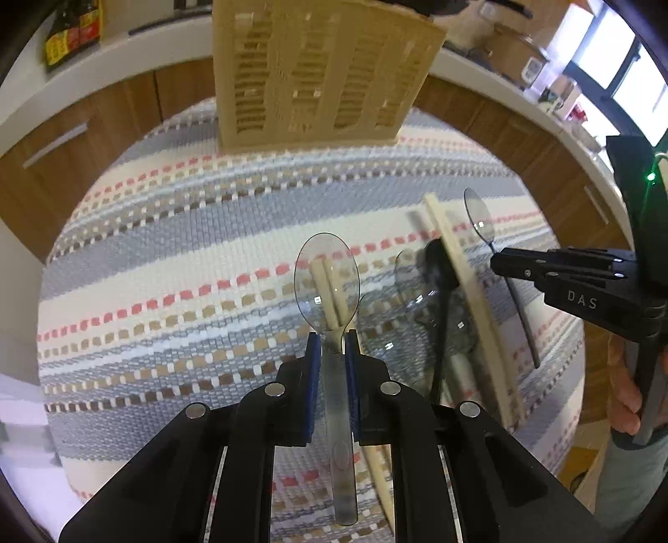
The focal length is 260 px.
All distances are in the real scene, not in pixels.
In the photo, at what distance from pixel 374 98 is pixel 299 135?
0.074m

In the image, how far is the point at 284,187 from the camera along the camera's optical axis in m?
0.188

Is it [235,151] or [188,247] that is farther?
[235,151]

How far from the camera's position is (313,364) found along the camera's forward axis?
3.77 inches

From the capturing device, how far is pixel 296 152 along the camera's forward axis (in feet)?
0.682

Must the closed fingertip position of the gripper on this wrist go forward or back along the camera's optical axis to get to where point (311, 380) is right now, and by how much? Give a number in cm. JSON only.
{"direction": "back", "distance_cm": 4.4}

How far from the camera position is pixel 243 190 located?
180 mm

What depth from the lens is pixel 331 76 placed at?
0.497 ft

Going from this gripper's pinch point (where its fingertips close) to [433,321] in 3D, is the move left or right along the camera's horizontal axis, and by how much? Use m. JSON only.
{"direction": "right", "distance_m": 0.069}

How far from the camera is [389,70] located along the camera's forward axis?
15.6 cm

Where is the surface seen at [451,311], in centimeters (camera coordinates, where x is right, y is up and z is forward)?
(8.6, -2.5, 17.2)

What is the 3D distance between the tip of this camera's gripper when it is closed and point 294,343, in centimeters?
2.6

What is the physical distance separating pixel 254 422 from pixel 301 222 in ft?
0.460

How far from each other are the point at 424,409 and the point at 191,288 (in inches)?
5.60

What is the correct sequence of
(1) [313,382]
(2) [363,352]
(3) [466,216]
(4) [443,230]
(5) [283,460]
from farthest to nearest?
1. (3) [466,216]
2. (4) [443,230]
3. (2) [363,352]
4. (5) [283,460]
5. (1) [313,382]

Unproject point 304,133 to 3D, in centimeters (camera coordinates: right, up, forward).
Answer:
(-2.6, 12.6, 20.0)

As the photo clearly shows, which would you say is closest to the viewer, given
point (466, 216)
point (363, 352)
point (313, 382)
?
point (313, 382)

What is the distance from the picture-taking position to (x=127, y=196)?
157mm

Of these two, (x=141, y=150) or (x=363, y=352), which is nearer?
(x=363, y=352)

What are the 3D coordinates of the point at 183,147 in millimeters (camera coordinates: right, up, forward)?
(-141, 122, 189)

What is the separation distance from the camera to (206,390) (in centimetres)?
12.0

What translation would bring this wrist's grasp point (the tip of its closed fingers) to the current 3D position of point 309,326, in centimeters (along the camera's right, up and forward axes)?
(-1.4, 0.5, 1.8)

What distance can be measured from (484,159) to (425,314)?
0.882ft

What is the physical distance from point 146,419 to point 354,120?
27.7 cm

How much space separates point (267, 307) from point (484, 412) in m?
0.125

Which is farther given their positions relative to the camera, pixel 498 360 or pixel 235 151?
pixel 235 151

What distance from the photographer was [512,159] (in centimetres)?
61.8
